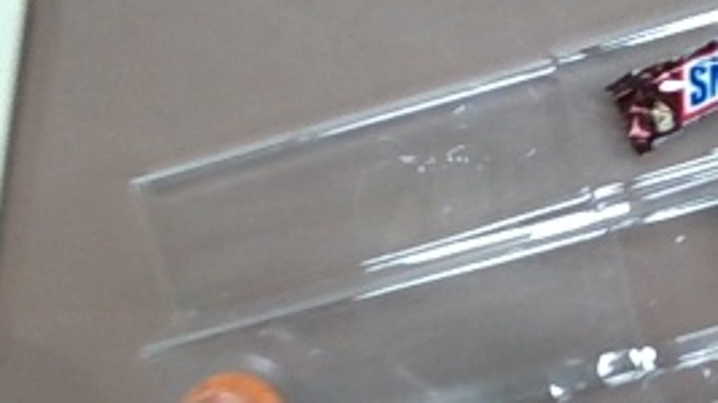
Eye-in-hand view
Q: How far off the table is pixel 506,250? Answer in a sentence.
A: It's 0.0 centimetres up.
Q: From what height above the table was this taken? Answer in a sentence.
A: It's 56.7 centimetres up.
